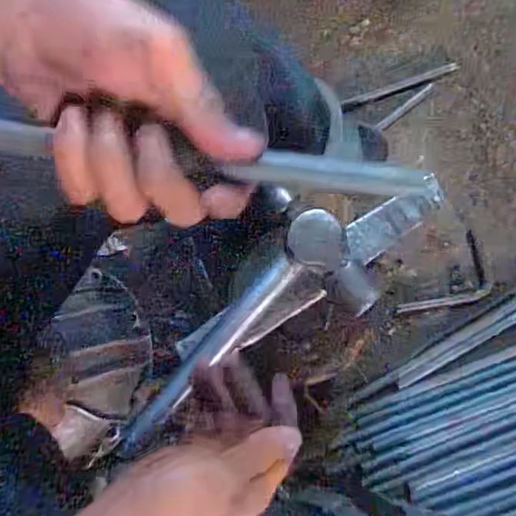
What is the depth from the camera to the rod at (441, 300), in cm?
79.3
